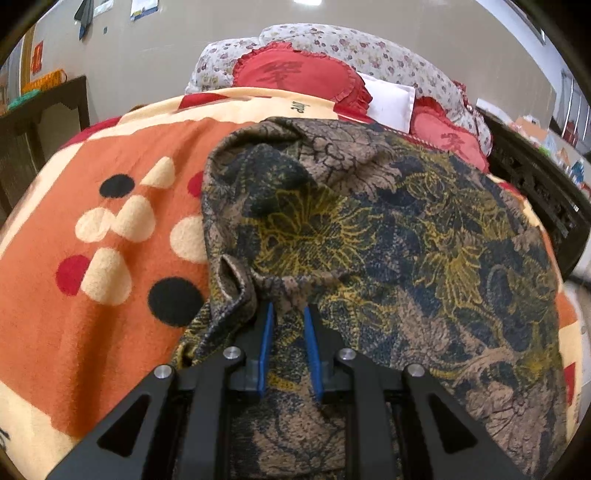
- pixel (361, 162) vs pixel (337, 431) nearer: Pixel (337, 431)
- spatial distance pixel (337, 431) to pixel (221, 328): 6 centimeters
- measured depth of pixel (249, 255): 11 centimeters
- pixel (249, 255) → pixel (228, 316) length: 4 centimeters
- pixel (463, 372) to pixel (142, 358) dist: 17 centimeters
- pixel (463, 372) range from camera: 9 centimeters
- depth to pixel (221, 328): 9 centimeters
